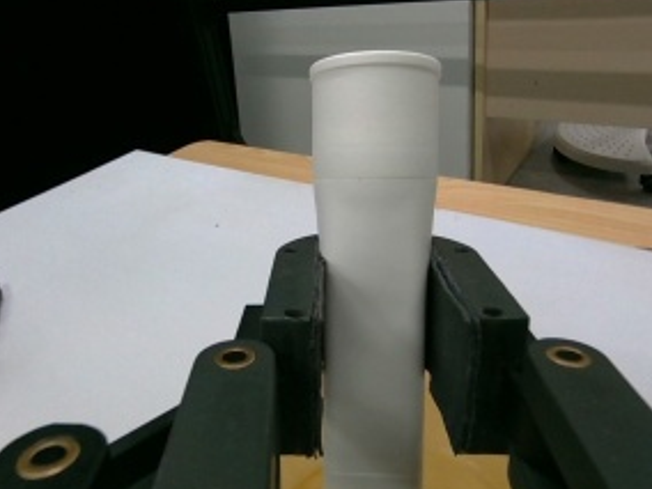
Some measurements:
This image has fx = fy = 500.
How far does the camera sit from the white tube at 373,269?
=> 0.3 feet
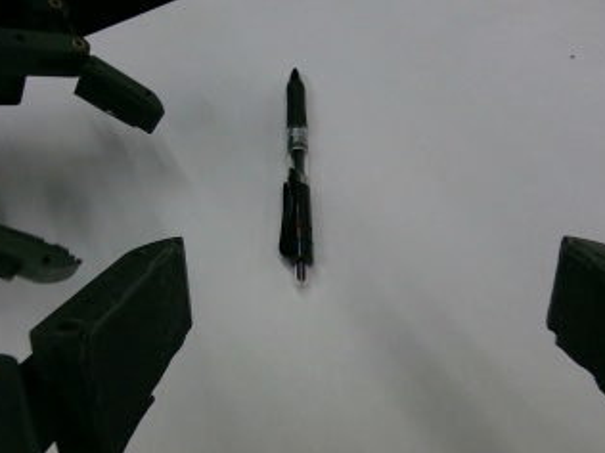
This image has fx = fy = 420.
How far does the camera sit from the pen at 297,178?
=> 0.7 feet
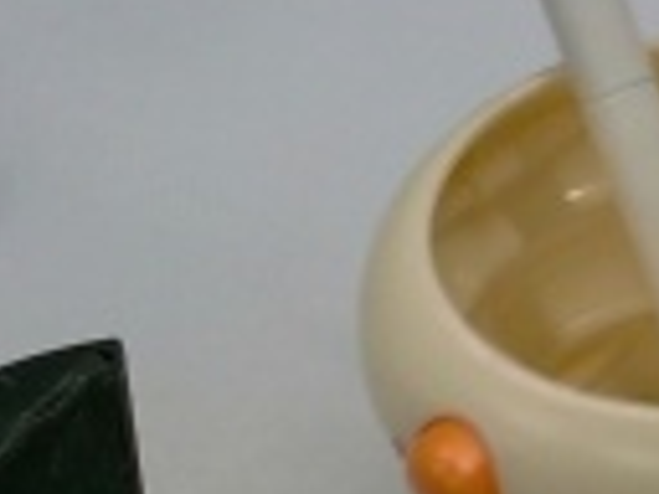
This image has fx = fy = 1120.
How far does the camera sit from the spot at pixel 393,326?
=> 0.5 feet
